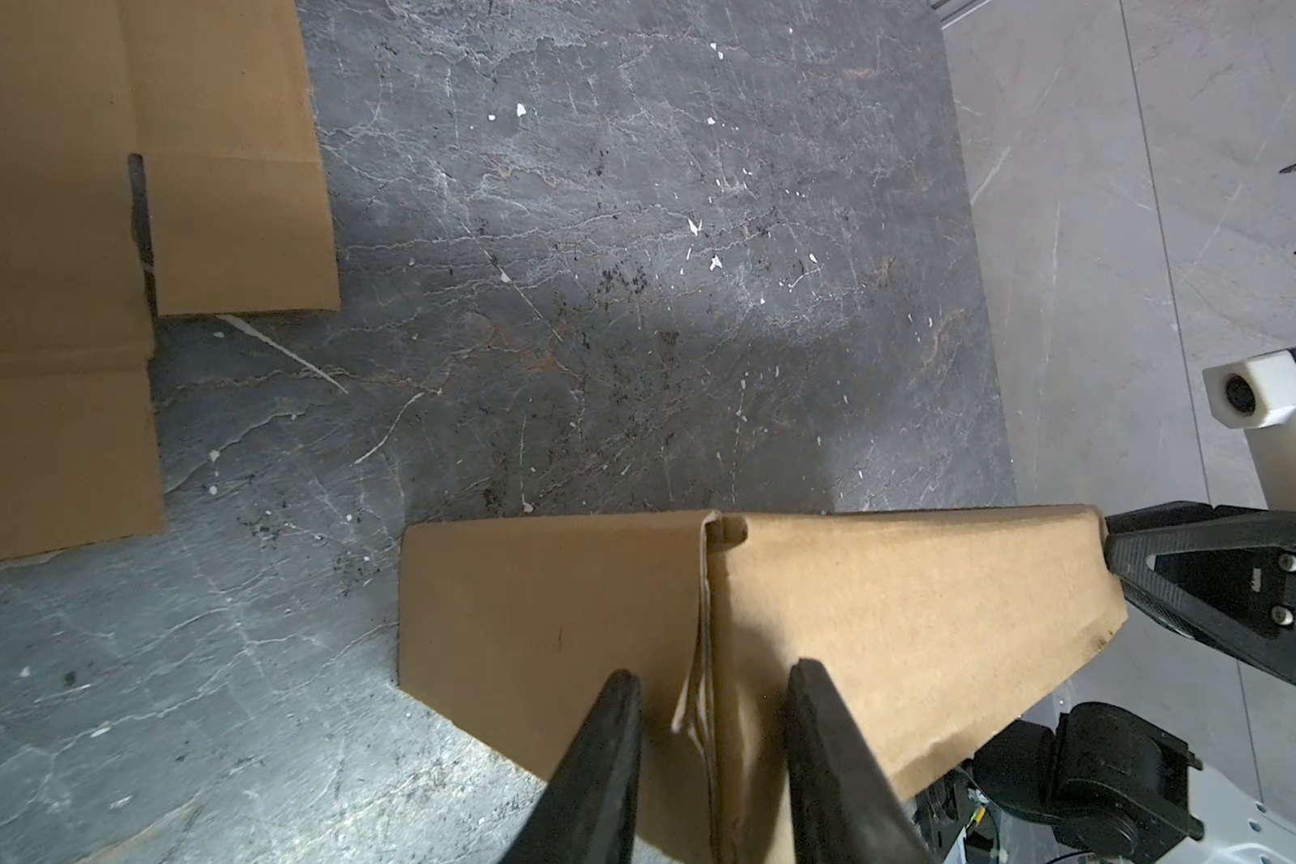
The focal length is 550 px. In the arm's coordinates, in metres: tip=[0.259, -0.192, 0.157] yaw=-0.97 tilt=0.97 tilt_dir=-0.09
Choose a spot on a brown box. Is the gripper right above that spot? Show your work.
Brown box: pixel (950, 610)
Spot straight below the gripper: (708, 706)
Error right in the image: about 0.072 m
Error up in the image: about 0.008 m
Image right, in the arm's axes = (cos(yaw), sin(yaw)) = (cos(-0.97), sin(-0.97)) = (0.565, -0.825)
Image up, in the arm's axes = (-sin(yaw), cos(yaw)) = (0.825, 0.565)
Move = error right * image right + error up * image up = 0.072 * (0.565, -0.825) + 0.008 * (0.825, 0.565) = (0.047, -0.055) m
Target = tip + move = (0.259, -0.192) + (0.047, -0.055) = (0.306, -0.247) m
Length of the move = sqrt(0.047^2 + (-0.055)^2) = 0.072 m
Lined up (within 0.02 m)? 0.072 >= 0.02, so no
